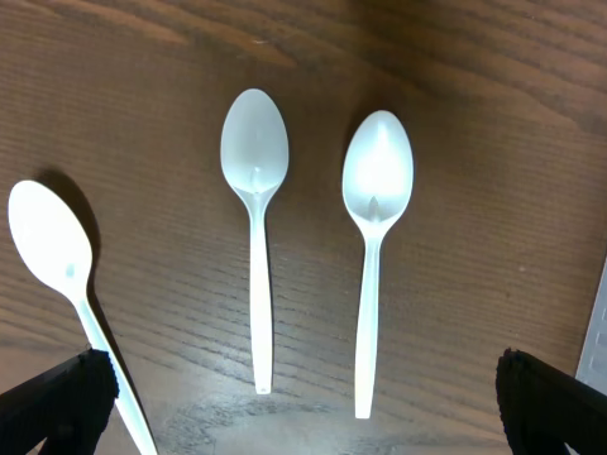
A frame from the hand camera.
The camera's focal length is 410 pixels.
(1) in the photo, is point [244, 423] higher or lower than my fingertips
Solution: lower
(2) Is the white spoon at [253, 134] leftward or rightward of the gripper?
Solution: left
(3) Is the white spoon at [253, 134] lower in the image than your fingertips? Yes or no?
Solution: no
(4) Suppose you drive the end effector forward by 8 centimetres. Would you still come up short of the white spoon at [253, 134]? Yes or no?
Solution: yes
